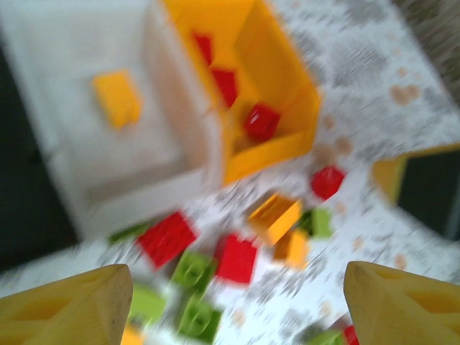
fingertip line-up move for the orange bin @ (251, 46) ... Right 2.0 cm and up 6.3 cm.
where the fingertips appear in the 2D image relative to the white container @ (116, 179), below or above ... Below.
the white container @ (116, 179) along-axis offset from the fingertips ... 16.0 cm.
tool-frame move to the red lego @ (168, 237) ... Left 5.7 cm, down 8.4 cm and forward 12.4 cm.
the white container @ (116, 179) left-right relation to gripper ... Left.
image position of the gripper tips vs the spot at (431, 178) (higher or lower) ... Lower.
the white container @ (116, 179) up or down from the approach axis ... Down.
